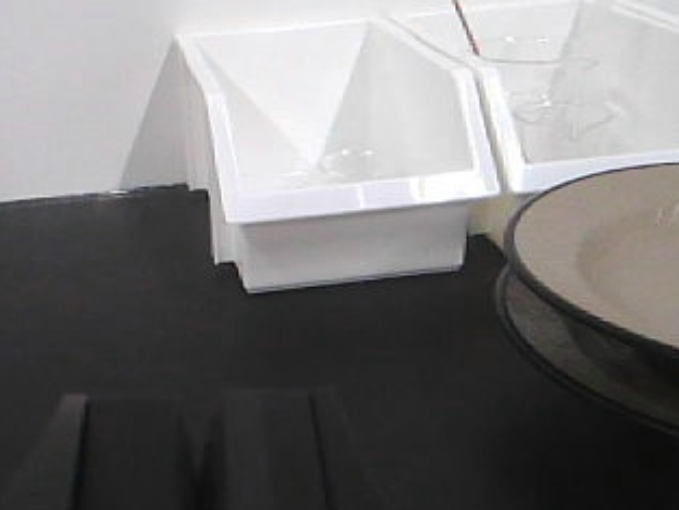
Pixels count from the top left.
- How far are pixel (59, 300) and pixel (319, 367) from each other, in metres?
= 0.172
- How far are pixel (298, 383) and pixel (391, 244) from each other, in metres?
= 0.126
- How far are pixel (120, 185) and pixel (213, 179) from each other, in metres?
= 0.211
